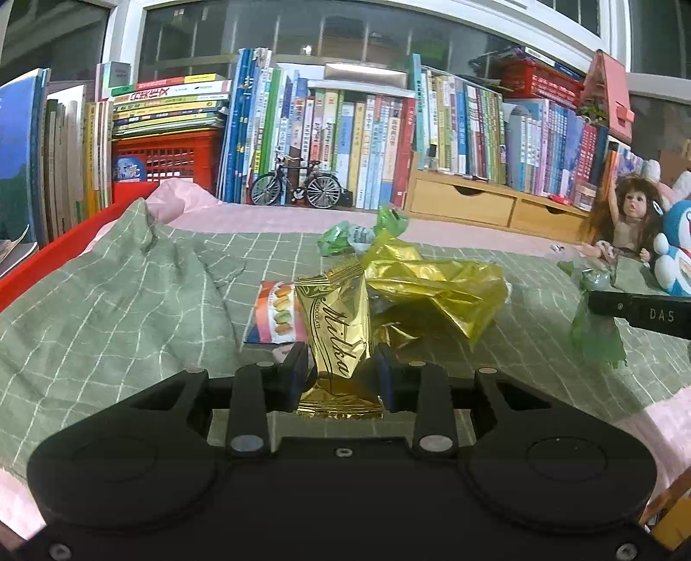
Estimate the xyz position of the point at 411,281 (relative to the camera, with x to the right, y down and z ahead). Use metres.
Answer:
(0.049, 0.006, 0.227)

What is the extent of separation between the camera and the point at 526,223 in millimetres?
633

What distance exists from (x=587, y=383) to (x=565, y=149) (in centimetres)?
62.8

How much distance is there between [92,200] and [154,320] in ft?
1.25

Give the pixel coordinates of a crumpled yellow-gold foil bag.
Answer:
(436, 285)

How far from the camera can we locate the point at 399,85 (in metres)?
0.55

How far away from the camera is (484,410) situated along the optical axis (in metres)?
0.07

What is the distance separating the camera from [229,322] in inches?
9.56

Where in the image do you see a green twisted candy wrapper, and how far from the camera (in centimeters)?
(346, 235), 36.9 centimeters

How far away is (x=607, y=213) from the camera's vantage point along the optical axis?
1.853 feet

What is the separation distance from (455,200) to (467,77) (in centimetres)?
28.4

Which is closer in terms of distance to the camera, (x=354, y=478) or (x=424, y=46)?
(x=354, y=478)

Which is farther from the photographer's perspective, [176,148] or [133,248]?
[176,148]

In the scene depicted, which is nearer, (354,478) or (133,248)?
(354,478)

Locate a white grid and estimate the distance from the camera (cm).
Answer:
(108, 311), 22.3 cm

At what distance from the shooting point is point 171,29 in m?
0.62

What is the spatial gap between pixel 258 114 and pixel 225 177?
131 mm

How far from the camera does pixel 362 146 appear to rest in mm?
594

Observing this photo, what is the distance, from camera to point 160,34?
2.024 ft

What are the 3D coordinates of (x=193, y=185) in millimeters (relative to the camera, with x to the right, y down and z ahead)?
(-267, -155, 516)
